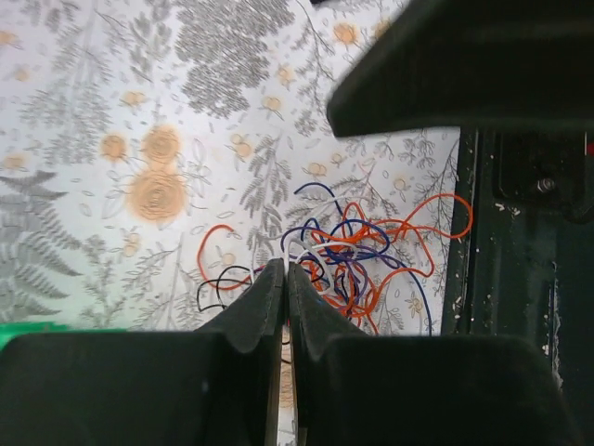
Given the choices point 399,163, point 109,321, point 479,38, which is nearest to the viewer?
point 479,38

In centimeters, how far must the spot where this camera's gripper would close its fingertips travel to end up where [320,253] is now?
13.5

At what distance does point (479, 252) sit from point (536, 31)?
24.5cm

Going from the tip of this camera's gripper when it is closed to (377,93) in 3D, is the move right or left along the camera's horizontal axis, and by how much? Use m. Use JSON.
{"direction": "right", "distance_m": 0.022}

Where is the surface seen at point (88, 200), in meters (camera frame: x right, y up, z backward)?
(-0.160, 0.021, -0.287)

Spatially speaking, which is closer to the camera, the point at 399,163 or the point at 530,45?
the point at 530,45

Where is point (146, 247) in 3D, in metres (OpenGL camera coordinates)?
(-0.111, -0.016, -0.281)

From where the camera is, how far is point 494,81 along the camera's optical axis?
0.081 m

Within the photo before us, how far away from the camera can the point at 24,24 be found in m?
0.315

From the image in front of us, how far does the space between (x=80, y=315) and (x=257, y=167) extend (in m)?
0.175

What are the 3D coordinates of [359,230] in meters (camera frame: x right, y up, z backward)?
(0.055, -0.004, -0.285)

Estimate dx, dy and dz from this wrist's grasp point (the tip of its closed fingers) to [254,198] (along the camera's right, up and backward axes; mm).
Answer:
(-26, 40, -140)

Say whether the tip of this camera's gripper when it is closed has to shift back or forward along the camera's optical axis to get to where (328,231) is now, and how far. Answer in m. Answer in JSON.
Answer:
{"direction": "forward", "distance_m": 0.136}

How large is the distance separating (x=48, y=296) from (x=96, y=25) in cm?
23.4

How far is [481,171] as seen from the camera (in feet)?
0.980

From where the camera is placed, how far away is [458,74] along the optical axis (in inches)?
3.17

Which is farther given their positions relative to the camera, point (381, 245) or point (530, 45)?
point (381, 245)

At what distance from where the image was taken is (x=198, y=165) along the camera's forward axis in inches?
11.57

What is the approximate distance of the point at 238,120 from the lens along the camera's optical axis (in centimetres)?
30.2

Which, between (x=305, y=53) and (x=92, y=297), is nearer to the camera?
(x=92, y=297)

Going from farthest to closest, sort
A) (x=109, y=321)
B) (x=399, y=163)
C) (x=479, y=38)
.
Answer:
(x=399, y=163), (x=109, y=321), (x=479, y=38)

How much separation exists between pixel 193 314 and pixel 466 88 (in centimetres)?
24.0

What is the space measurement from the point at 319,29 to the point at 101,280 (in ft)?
0.910

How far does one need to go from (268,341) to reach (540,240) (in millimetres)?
298

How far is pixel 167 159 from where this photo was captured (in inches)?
11.60

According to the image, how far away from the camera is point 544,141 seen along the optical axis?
0.976 feet

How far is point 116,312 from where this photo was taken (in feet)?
0.890
